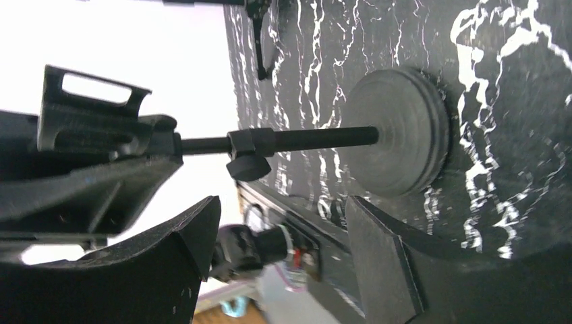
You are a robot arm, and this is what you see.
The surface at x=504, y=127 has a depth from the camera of 18.4 centimetres.
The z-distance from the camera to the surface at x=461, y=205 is 22.0 centimetres.
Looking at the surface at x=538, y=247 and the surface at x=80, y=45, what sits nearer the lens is the surface at x=538, y=247.
